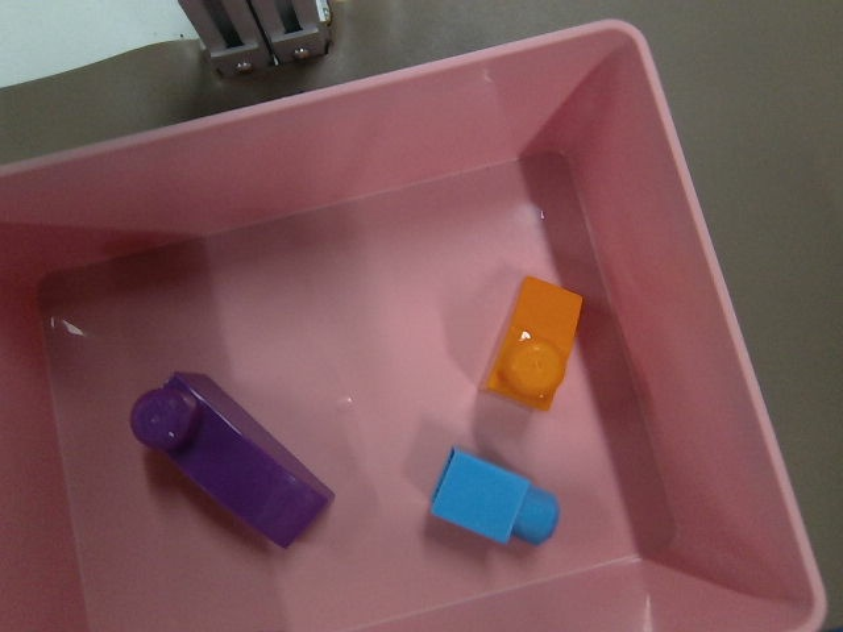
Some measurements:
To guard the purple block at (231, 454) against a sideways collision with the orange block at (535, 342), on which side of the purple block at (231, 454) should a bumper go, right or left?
right

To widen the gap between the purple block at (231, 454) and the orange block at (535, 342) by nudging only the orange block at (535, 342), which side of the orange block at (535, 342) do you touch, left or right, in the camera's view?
left

